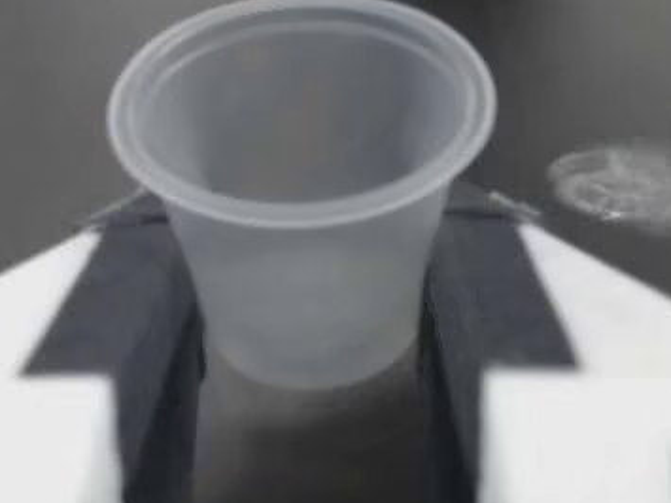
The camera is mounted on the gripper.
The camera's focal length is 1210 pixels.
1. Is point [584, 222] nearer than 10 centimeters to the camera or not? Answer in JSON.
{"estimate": false}
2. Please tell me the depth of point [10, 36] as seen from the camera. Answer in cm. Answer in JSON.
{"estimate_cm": 42.9}
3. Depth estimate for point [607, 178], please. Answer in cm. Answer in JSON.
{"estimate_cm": 34.7}
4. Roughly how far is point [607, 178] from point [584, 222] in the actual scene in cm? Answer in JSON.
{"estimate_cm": 2.1}
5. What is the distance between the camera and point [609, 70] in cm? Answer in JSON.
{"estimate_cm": 38.6}
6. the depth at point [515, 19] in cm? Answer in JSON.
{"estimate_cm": 41.1}
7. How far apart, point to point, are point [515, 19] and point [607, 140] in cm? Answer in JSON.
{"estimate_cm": 7.2}
